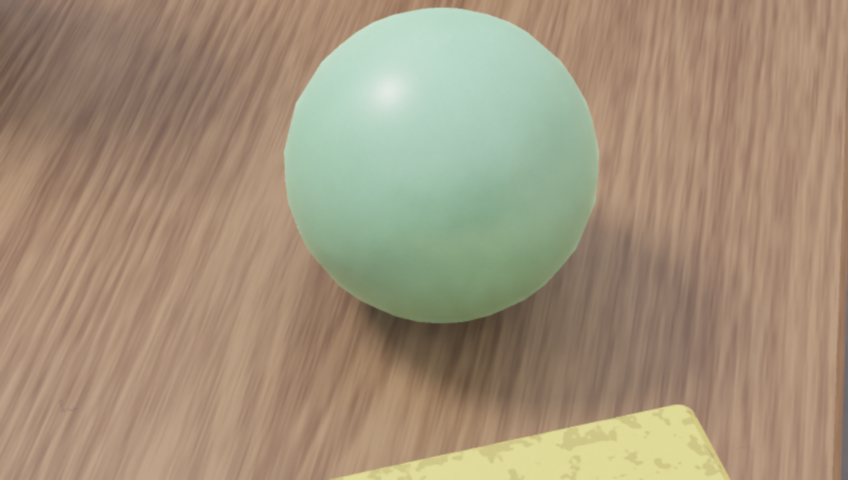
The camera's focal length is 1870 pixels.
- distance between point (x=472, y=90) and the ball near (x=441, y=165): 16mm
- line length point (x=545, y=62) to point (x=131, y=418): 113mm
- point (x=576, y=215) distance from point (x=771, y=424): 60mm
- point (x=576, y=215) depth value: 383mm
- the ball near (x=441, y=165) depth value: 365mm
